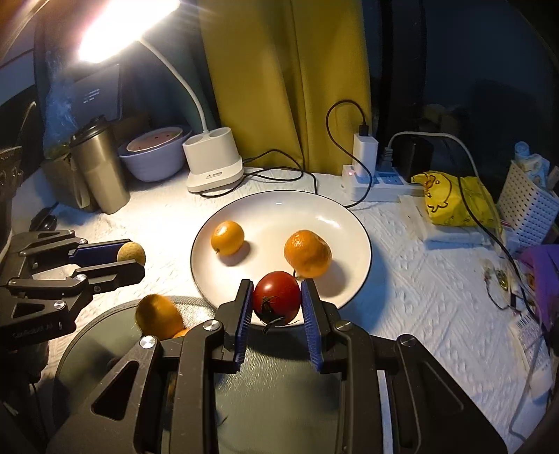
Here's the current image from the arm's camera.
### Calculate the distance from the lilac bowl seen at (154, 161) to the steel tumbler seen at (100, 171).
About 10.2 centimeters

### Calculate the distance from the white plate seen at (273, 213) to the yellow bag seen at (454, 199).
About 23.0 centimeters

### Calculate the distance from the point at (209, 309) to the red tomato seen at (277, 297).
About 10.2 centimeters

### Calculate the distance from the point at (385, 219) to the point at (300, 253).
About 15.4 centimeters

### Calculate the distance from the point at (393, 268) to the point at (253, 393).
About 18.1 centimeters

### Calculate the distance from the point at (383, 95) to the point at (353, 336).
About 37.3 centimeters

